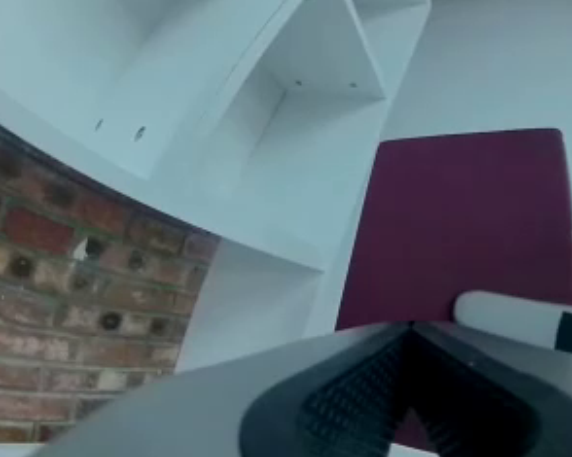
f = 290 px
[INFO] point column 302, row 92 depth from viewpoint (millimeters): 574
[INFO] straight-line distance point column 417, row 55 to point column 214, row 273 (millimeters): 935
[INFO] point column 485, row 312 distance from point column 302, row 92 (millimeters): 555
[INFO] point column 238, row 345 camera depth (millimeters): 521
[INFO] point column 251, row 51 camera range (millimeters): 252
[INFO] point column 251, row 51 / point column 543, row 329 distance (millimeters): 303
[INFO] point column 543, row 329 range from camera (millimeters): 102
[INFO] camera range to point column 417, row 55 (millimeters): 853
